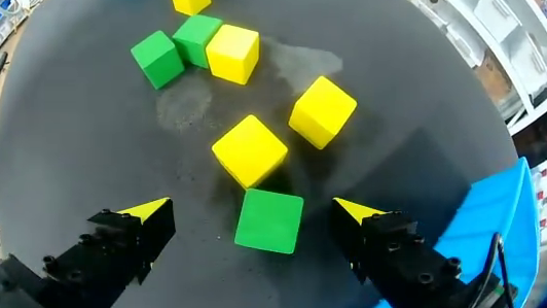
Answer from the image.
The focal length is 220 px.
1. Need depth of the green cube at (268, 220) from the camera.
(a) 6.2 cm
(b) 9.6 cm
(b) 9.6 cm
2. width of the yellow cube at (249, 150)?
(a) 5.6 cm
(b) 3.1 cm
(c) 1.7 cm
(d) 10.2 cm
(b) 3.1 cm
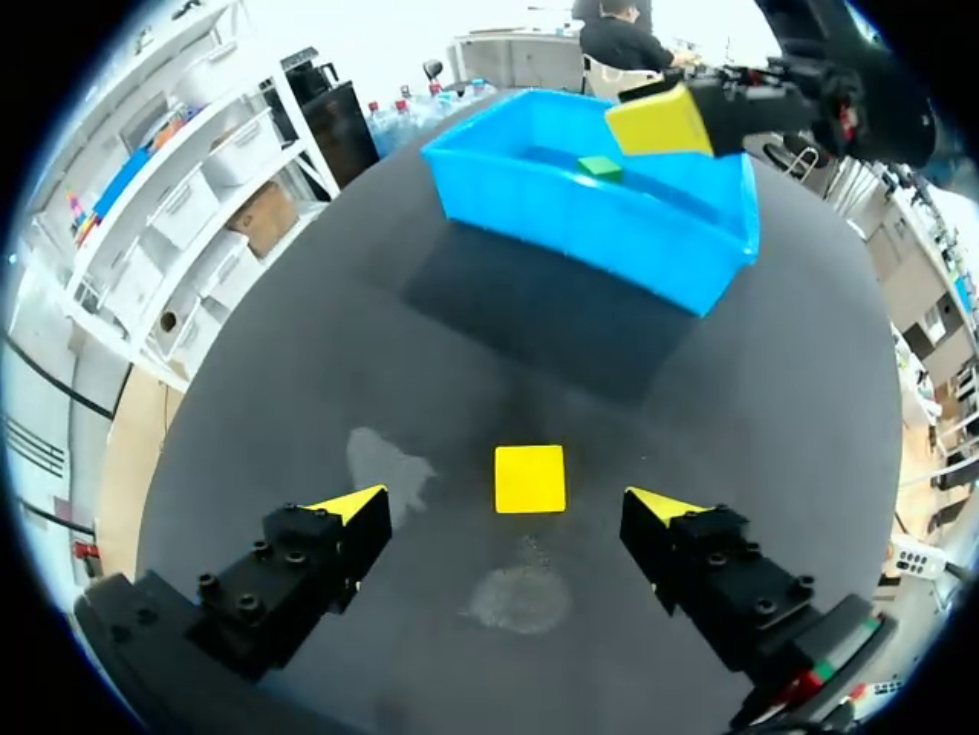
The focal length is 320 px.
3. Need depth of the cube at (528, 480) from the camera.
(a) 13.5 cm
(b) 9.4 cm
(a) 13.5 cm
4. width of the cube at (528, 480)?
(a) 1.7 cm
(b) 3.1 cm
(b) 3.1 cm
